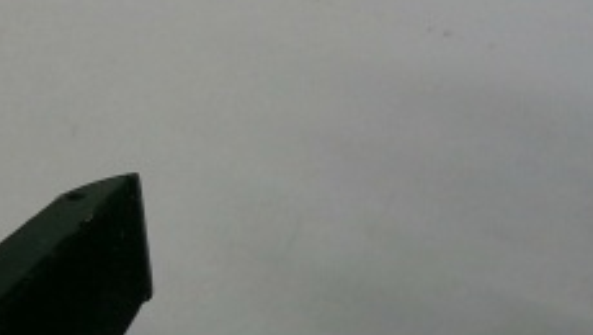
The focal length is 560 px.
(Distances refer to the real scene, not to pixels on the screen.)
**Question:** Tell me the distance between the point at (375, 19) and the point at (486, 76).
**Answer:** 4.2 cm

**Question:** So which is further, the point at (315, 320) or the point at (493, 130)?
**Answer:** the point at (493, 130)

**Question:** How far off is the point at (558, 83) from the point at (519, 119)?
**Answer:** 1.8 cm

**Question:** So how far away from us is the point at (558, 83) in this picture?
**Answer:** 15.3 cm

